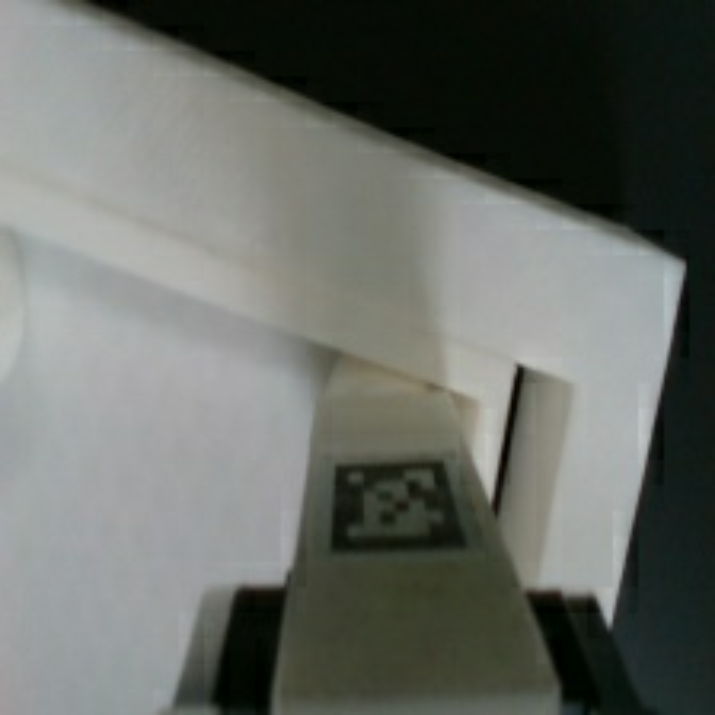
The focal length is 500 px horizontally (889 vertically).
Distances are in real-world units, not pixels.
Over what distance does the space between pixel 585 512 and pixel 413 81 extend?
2.86 inches

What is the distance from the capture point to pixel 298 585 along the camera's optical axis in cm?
6.3

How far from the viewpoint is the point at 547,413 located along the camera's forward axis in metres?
0.122

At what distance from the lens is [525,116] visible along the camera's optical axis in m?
0.130

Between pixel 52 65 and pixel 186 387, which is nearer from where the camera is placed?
pixel 52 65

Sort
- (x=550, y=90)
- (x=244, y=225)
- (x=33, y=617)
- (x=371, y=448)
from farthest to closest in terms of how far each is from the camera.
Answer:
(x=33, y=617)
(x=550, y=90)
(x=244, y=225)
(x=371, y=448)

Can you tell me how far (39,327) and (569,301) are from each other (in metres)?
0.134

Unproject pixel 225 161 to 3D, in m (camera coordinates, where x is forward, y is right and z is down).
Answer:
(0.105, -0.028, -0.022)

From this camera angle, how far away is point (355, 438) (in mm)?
89

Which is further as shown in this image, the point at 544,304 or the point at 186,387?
the point at 186,387

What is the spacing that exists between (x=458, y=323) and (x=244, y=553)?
77 millimetres

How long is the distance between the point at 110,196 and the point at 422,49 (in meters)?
0.075

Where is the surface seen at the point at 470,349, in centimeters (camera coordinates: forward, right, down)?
(11.2, 2.4, 0.0)

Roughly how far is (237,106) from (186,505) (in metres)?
0.073

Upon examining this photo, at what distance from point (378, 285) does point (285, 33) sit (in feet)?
0.150

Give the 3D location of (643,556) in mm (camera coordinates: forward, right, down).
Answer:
(152, 84, 35)

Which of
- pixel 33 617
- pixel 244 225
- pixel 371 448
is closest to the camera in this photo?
pixel 371 448

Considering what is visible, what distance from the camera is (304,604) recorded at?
0.061m

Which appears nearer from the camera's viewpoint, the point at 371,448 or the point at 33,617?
the point at 371,448

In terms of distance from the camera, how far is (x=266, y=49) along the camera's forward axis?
0.413 feet

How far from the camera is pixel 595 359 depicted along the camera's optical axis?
0.373ft

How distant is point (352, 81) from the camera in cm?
12.8

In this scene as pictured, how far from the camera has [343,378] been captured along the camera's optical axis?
0.364ft
